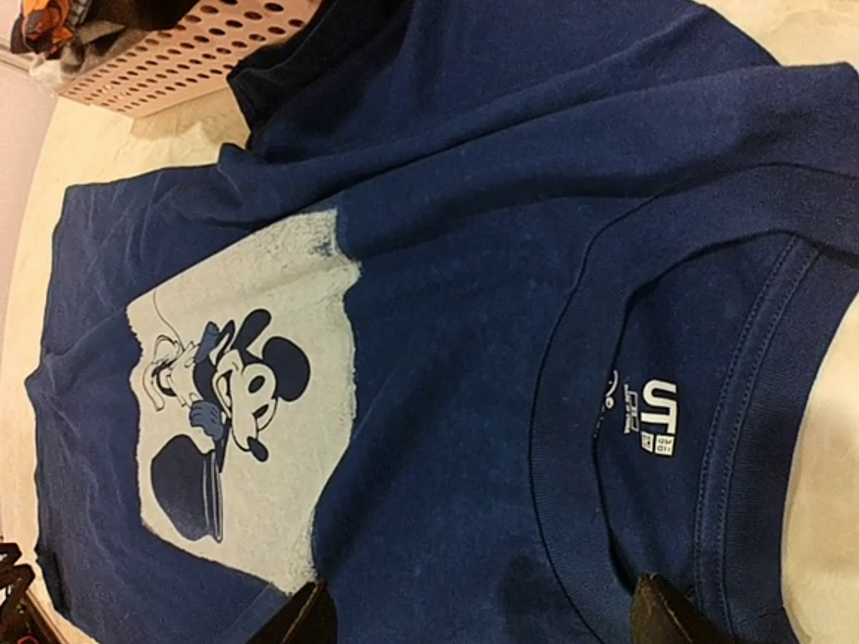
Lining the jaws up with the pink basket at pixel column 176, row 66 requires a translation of 17.8 cm to the left and 14.1 cm up.
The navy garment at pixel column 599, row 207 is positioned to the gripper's right.
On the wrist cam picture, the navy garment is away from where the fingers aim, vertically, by 6.2 cm up.
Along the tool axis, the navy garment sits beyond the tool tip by 9.8 cm.
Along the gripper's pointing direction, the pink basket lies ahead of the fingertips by 21.6 cm.
